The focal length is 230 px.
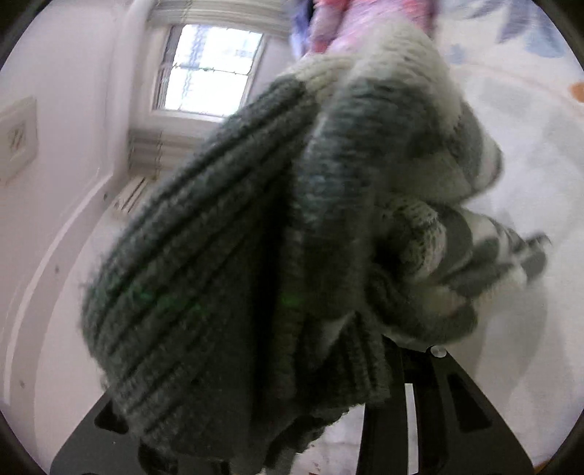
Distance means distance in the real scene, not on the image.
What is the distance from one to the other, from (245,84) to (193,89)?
800 millimetres

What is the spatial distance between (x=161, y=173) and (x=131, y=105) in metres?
1.293

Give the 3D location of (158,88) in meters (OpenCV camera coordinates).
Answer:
(-2.021, -2.255, 2.384)

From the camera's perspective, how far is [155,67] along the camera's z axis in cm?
206.7

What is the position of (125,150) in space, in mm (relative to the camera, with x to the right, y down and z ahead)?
(-2680, -1413, 2686)

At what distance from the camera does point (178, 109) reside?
2.652 metres

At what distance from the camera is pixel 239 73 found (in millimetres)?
2507

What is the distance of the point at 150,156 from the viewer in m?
2.841

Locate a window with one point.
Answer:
(208, 69)

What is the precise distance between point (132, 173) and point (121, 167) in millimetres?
266

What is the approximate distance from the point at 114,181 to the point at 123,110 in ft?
3.573

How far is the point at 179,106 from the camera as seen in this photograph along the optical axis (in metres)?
2.676

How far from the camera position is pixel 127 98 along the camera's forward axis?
2143 mm

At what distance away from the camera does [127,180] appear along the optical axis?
2.706 m

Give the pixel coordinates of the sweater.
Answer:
(292, 238)

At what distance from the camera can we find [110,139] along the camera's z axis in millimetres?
2090
